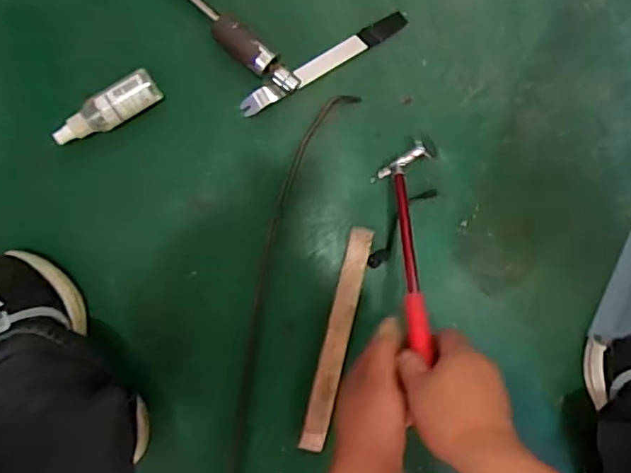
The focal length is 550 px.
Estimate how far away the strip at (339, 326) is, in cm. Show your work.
Edges: (363, 226), (310, 452)
Physical span: about 29.7 cm
Apparent span = sqrt((363 - 310)^2 + (452 - 226)^2) = 232 px
Distance from the camera = focal length * physical span / apparent span = 550 * 29.7 / 232 = 70.4 cm
